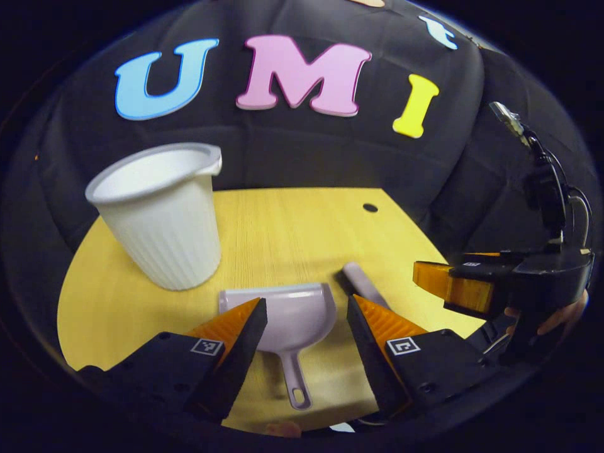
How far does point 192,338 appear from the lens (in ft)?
0.219

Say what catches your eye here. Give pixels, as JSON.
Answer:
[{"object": "yellow desktop", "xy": [279, 226]}, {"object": "pale lilac dustpan", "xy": [294, 321]}, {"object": "white ribbed garbage bin", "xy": [162, 214]}]

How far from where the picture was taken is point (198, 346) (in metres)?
0.061

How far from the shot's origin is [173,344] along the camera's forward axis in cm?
5.9

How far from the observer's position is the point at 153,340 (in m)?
0.057

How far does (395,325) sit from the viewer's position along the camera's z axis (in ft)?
0.285
